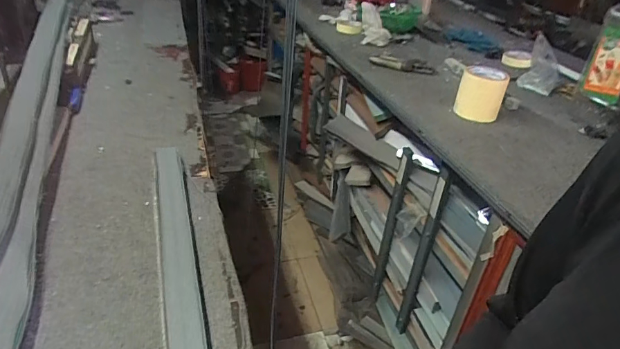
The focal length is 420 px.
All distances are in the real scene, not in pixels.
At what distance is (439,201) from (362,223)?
510mm

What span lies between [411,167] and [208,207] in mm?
522

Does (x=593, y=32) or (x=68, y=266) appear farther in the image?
(x=593, y=32)

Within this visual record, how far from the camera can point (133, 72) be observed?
3.502ft

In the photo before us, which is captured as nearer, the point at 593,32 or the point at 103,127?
the point at 103,127

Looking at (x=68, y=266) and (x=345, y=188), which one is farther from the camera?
(x=345, y=188)

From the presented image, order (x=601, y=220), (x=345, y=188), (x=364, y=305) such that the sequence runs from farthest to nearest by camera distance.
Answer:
1. (x=364, y=305)
2. (x=345, y=188)
3. (x=601, y=220)

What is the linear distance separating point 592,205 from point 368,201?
1.036 meters

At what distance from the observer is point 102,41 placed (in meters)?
1.189

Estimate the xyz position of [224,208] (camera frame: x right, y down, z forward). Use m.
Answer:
(-0.404, 0.160, 2.004)

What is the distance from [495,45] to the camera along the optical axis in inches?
55.35

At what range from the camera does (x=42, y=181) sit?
0.683m

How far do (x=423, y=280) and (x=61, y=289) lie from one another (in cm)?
75.9

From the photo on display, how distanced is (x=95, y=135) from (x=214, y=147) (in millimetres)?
1582

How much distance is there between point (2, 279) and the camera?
20.49 inches

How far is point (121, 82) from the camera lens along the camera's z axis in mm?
1038

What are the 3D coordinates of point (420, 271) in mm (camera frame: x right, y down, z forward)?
(266, 233, 1010)

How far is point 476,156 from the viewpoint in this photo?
78.6 centimetres

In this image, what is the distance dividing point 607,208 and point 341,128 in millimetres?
1138

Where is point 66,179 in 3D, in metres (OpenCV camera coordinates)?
(-0.420, 0.009, 0.733)

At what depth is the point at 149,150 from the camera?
0.830 metres

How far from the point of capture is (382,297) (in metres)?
1.296

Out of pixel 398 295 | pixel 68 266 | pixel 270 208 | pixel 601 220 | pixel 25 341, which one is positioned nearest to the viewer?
pixel 601 220
